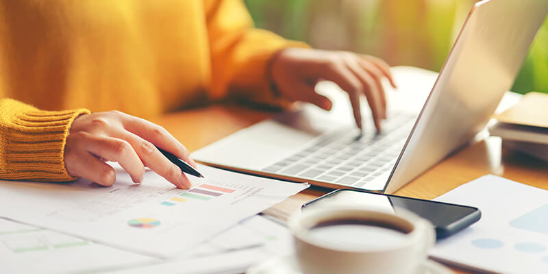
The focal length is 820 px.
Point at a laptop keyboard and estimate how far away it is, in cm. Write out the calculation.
Pixel: (349, 155)
Edges: (263, 170), (408, 134)
Size in pixels = sqrt((408 - 263)**2 + (170 - 134)**2) = 149 px
Real size ~ 15.0 cm
Distance = focal length * real size / size in pixels = 820 * 15.0 / 149 = 82.6 cm
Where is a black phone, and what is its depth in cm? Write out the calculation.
Pixel: (392, 204)
Edges: (304, 204), (478, 219)
Size in pixels = sqrt((478 - 304)**2 + (219 - 204)**2) = 175 px
Real size ~ 13.8 cm
Distance = focal length * real size / size in pixels = 820 * 13.8 / 175 = 64.7 cm
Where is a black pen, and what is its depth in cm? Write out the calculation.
Pixel: (181, 164)
Edges: (156, 147), (203, 177)
Size in pixels = sqrt((203 - 156)**2 + (177 - 147)**2) = 56 px
Real size ~ 4.9 cm
Distance = focal length * real size / size in pixels = 820 * 4.9 / 56 = 71.8 cm
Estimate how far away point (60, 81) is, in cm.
99.1
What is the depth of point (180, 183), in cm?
70.2
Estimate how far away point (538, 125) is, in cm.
79.9
